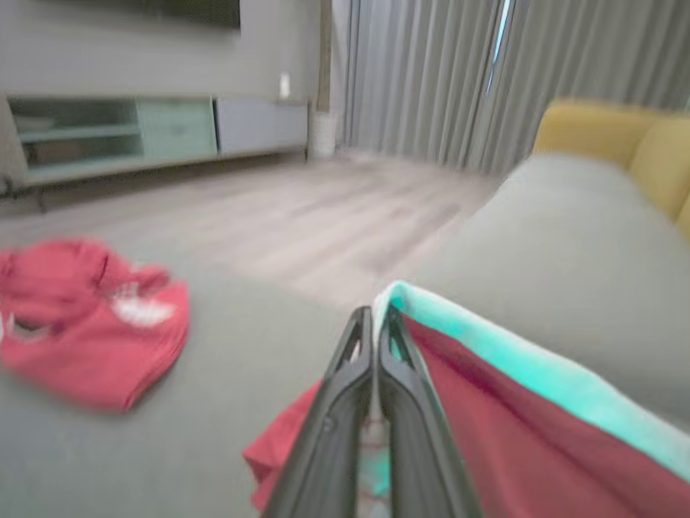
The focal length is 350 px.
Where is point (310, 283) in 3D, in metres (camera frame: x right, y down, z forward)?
(-0.118, 0.086, 1.223)

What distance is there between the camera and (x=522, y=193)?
3.561ft

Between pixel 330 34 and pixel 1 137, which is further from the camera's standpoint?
pixel 330 34

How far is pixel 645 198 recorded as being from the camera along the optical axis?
1.34 meters

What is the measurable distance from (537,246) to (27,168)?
202.2cm

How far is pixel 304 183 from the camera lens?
8.157ft

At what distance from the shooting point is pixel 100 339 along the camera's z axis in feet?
0.92

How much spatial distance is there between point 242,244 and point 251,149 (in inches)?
51.07

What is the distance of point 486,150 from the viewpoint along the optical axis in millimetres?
3299

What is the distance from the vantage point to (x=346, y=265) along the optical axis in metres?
1.38

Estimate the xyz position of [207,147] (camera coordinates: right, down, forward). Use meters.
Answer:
(-0.831, -0.670, 2.273)

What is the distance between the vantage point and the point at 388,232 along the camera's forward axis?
68.51 inches

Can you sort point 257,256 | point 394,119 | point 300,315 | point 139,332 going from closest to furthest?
point 139,332
point 300,315
point 257,256
point 394,119

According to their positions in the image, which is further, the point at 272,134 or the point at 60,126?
the point at 272,134

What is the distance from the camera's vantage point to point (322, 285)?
1.22 m

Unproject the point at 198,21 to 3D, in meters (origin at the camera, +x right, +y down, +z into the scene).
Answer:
(-0.883, -1.428, 2.287)

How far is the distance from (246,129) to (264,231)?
1136 millimetres

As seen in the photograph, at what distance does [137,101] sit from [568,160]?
2.30 metres

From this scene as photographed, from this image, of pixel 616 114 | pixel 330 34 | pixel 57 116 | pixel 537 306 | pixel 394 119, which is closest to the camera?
pixel 537 306

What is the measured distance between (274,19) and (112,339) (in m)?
3.21

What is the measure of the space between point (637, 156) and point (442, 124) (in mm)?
1808

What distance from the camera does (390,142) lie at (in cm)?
376.1

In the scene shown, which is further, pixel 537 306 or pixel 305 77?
pixel 305 77
